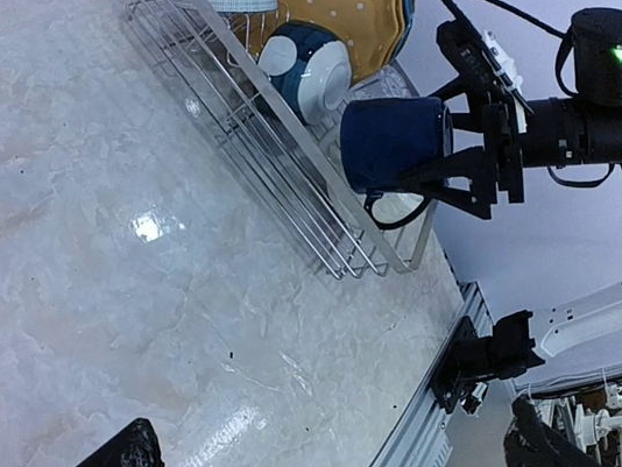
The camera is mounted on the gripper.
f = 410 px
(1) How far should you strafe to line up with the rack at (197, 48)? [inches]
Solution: The left-right offset of the rack at (197, 48) with respect to the end effector is 5.7 in to the left.
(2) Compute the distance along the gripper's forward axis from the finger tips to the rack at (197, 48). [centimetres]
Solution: The forward offset of the rack at (197, 48) from the gripper's fingertips along the tool axis is 40.6 cm.
